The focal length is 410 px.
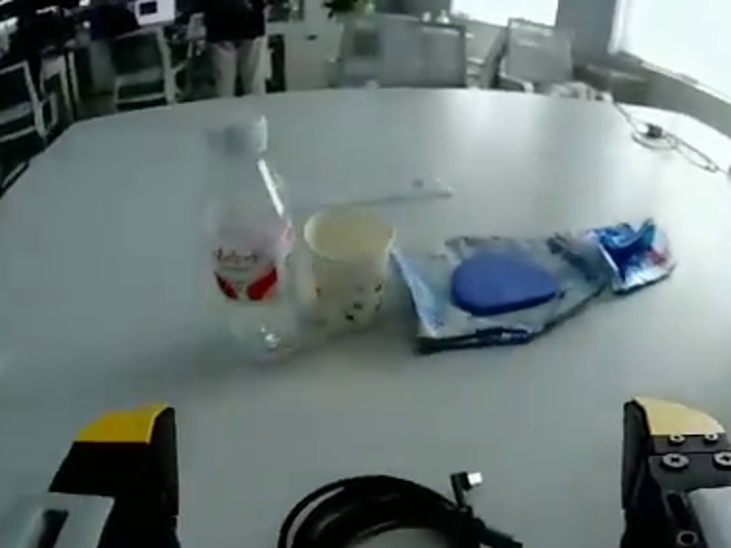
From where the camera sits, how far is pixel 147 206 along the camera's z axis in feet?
1.562

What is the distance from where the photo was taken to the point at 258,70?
7.904ft

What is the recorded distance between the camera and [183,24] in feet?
8.546

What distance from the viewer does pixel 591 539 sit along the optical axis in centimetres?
18.5

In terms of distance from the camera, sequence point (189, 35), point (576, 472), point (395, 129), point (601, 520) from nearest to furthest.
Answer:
point (601, 520) → point (576, 472) → point (395, 129) → point (189, 35)

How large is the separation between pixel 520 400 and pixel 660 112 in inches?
64.89

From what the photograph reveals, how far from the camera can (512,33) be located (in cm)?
175.1

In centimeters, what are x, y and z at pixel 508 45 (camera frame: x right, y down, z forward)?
(73.1, -116.7, 176.8)

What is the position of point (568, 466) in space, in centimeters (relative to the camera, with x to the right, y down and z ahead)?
(13.4, 13.4, 23.0)

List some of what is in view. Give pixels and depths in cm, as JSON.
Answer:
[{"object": "white bench", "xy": [116, 283], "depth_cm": 35.7}, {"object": "worktop", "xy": [116, 245], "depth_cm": 40.6}]

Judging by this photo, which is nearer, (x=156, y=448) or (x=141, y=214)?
(x=156, y=448)

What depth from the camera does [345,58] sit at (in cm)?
210.5

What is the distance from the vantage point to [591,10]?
6.742 feet

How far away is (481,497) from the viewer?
0.717 ft

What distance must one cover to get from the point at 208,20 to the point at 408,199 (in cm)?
243.3

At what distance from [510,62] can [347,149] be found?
164.0 cm

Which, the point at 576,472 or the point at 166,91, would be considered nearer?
the point at 576,472

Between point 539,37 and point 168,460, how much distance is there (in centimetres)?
235.9
